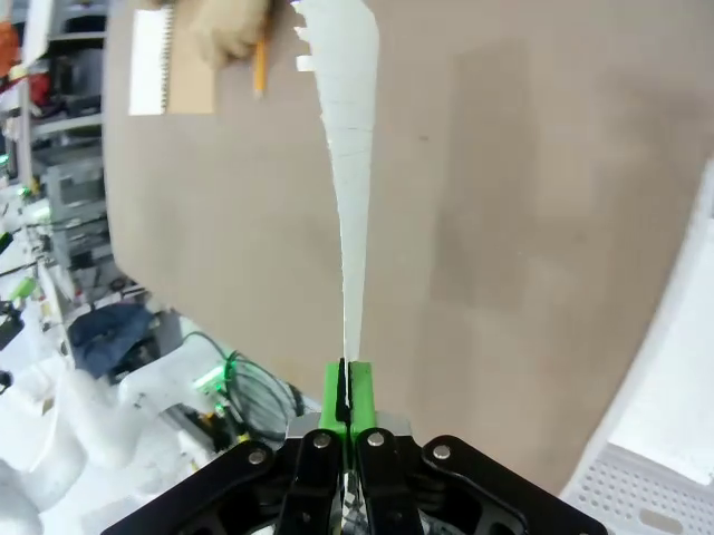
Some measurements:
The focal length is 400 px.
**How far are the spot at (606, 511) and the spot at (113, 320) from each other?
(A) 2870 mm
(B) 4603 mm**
(A)

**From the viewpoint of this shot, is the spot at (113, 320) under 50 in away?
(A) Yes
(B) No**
(B)

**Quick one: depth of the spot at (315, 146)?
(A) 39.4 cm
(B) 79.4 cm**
(A)

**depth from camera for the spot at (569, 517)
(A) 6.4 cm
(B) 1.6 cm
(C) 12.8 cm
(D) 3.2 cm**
(A)

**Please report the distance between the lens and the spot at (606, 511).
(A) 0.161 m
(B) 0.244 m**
(B)

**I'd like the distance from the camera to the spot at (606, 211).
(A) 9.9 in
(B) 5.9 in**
(A)

